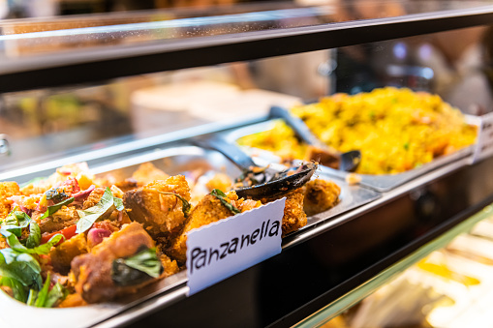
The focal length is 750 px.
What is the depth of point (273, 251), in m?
0.702
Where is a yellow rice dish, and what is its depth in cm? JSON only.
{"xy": [376, 130], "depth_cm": 107.9}
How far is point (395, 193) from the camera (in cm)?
85.6
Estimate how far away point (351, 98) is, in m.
1.115
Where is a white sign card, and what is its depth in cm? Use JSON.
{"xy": [232, 245], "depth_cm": 65.6}
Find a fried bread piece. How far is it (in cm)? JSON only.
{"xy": [103, 264], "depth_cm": 60.9}
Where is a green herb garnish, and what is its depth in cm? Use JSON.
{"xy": [137, 268], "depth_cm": 61.4}
